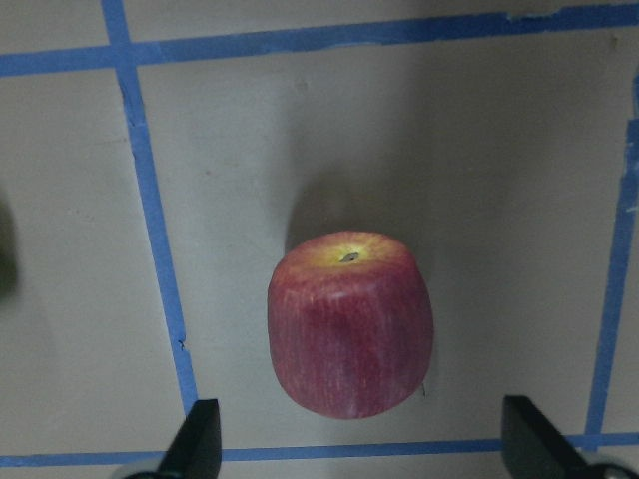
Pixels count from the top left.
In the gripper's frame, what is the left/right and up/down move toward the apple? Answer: 0.0 in to the left, then 1.0 in up
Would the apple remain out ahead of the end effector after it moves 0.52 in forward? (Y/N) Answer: Y
